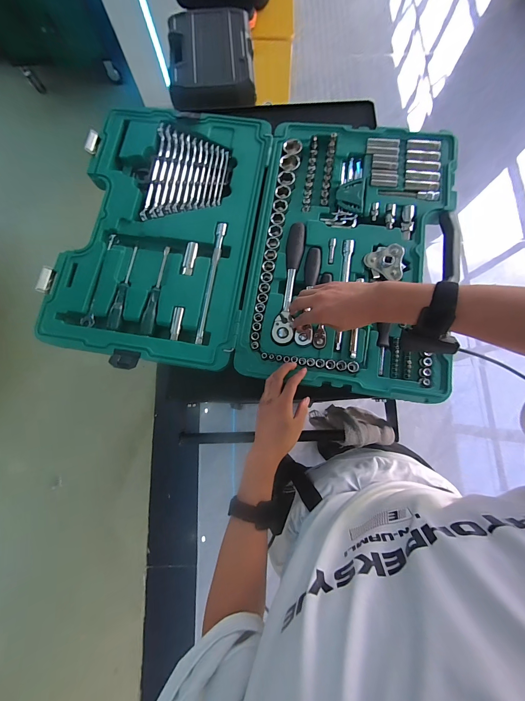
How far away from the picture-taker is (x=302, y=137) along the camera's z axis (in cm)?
57.5

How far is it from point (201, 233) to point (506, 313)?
0.510 metres

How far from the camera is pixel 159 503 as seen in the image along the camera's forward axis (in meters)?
1.333

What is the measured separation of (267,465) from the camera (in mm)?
413

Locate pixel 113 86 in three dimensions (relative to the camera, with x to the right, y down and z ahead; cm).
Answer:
(-99.6, -176.6, 182.7)

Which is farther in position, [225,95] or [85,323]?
[225,95]

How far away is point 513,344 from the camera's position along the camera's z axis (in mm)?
324

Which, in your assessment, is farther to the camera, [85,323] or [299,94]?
[299,94]

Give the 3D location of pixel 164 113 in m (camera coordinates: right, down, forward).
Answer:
(-0.219, -0.527, 0.608)

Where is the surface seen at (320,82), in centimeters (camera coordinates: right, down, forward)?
(33.9, -157.3, 160.5)

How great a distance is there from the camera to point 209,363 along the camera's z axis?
49.9cm

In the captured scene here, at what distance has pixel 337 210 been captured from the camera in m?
0.556

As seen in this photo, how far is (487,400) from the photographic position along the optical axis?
4.463ft

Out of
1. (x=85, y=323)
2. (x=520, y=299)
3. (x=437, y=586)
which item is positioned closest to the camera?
(x=437, y=586)

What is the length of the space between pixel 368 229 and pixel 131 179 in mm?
500

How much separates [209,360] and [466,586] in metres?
0.419

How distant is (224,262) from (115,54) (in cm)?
217.2

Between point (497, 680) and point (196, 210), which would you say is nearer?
point (497, 680)

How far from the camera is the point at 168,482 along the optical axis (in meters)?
1.358

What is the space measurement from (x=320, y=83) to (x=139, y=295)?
189.6cm

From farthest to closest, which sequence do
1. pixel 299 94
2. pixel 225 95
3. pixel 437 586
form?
pixel 299 94, pixel 225 95, pixel 437 586

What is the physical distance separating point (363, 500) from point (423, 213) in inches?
20.15

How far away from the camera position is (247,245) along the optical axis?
1.771ft
